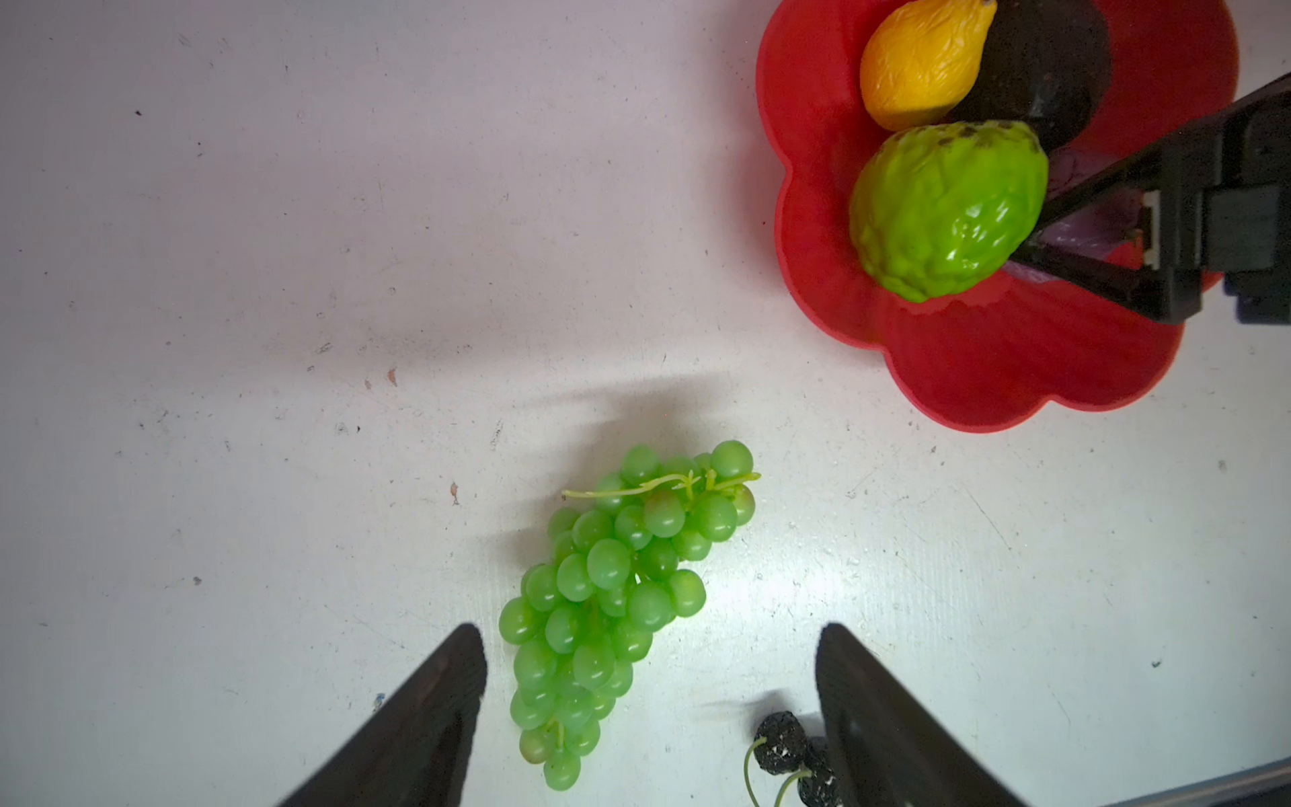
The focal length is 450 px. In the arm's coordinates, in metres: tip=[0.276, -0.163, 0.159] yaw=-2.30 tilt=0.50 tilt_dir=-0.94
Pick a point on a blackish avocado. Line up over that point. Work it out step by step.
Blackish avocado: at (1046, 54)
Where the gripper would land: (617, 529)
Error right in the image ~ 0.197 m
Error up in the image ~ 0.200 m
Image right, in the arm's axes = (cos(yaw), sin(yaw)) = (cos(-2.30), sin(-2.30)) = (-0.666, -0.746)
Image up, in the arm's axes = (-sin(yaw), cos(yaw)) = (0.746, -0.666)
Move = error right * image right + error up * image up = 0.197 * (-0.666, -0.746) + 0.200 * (0.746, -0.666) = (0.018, -0.280) m
New position = tip + move = (0.276, -0.163) + (0.018, -0.280) = (0.294, -0.443) m
Distance to move = sqrt(0.018**2 + (-0.280)**2) = 0.281 m
Already lined up (within 0.02 m)? 0.281 >= 0.02, so no
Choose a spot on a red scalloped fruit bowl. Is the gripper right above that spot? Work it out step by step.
Red scalloped fruit bowl: at (1010, 346)
Where the gripper would land: (617, 529)
Error right in the image ~ 0.216 m
Error up in the image ~ 0.080 m
Image right, in the arm's axes = (cos(yaw), sin(yaw)) = (cos(-2.30), sin(-2.30)) = (-0.666, -0.746)
Image up, in the arm's axes = (-sin(yaw), cos(yaw)) = (0.746, -0.666)
Move = error right * image right + error up * image up = 0.216 * (-0.666, -0.746) + 0.080 * (0.746, -0.666) = (-0.084, -0.214) m
New position = tip + move = (0.276, -0.163) + (-0.084, -0.214) = (0.192, -0.377) m
Distance to move = sqrt((-0.084)**2 + (-0.214)**2) = 0.230 m
Lined up (within 0.02 m)? 0.230 >= 0.02, so no
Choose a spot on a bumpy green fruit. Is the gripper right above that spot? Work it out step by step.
Bumpy green fruit: at (948, 197)
Where the gripper would land: (617, 529)
Error right in the image ~ 0.137 m
Error up in the image ~ 0.130 m
Image right, in the arm's axes = (cos(yaw), sin(yaw)) = (cos(-2.30), sin(-2.30)) = (-0.666, -0.746)
Image up, in the arm's axes = (-sin(yaw), cos(yaw)) = (0.746, -0.666)
Move = error right * image right + error up * image up = 0.137 * (-0.666, -0.746) + 0.130 * (0.746, -0.666) = (0.006, -0.189) m
New position = tip + move = (0.276, -0.163) + (0.006, -0.189) = (0.282, -0.352) m
Distance to move = sqrt(0.006**2 + (-0.189)**2) = 0.189 m
Lined up (within 0.02 m)? 0.189 >= 0.02, so no
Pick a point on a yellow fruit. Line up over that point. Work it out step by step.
Yellow fruit: at (921, 60)
Where the gripper would land: (617, 529)
Error right in the image ~ 0.146 m
Error up in the image ~ 0.204 m
Image right, in the arm's axes = (cos(yaw), sin(yaw)) = (cos(-2.30), sin(-2.30)) = (-0.666, -0.746)
Image up, in the arm's axes = (-sin(yaw), cos(yaw)) = (0.746, -0.666)
Move = error right * image right + error up * image up = 0.146 * (-0.666, -0.746) + 0.204 * (0.746, -0.666) = (0.055, -0.245) m
New position = tip + move = (0.276, -0.163) + (0.055, -0.245) = (0.331, -0.408) m
Distance to move = sqrt(0.055**2 + (-0.245)**2) = 0.251 m
Already lined up (within 0.02 m)? 0.251 >= 0.02, so no
